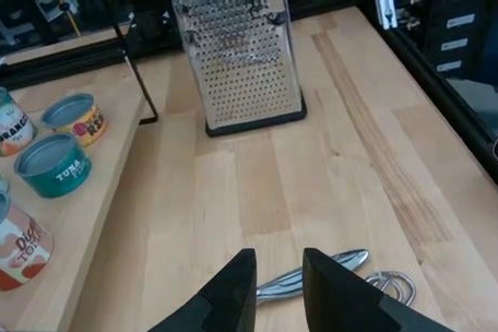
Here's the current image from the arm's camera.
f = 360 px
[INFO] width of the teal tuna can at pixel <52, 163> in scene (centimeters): 5.9
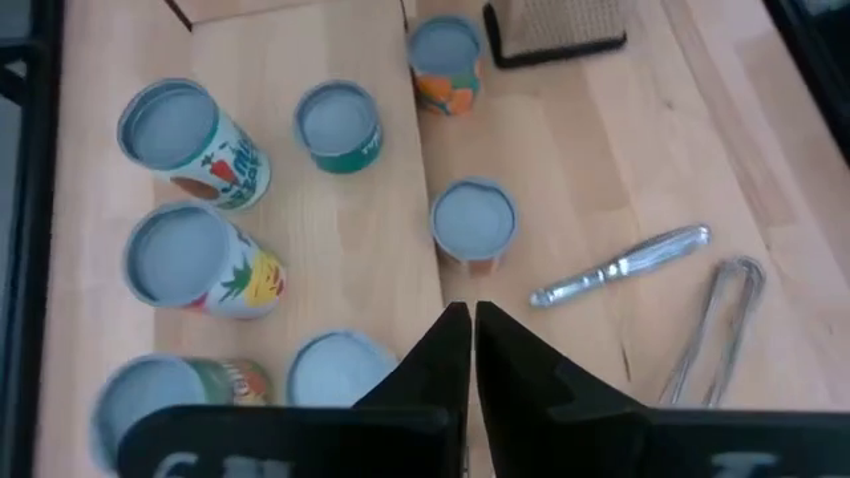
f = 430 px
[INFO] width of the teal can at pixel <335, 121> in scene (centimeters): 6.1
